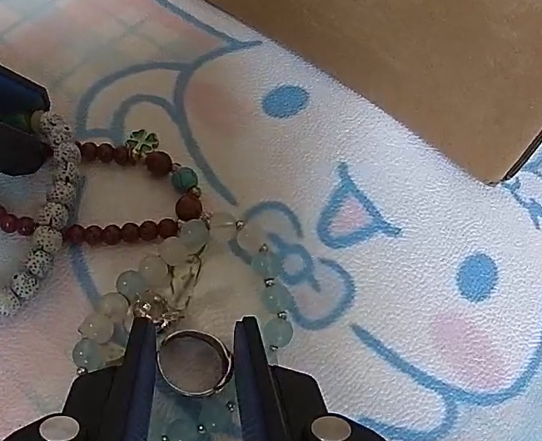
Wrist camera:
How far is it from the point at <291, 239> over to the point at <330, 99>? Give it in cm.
approx. 5.7 centimetres
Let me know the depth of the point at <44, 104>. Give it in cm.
approx. 14.2 centimetres
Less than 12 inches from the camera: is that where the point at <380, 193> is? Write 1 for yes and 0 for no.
1
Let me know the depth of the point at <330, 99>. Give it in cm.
approx. 17.7 centimetres
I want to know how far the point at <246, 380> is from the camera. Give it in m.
approx. 0.100 metres
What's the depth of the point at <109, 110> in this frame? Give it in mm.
approx. 162 millimetres
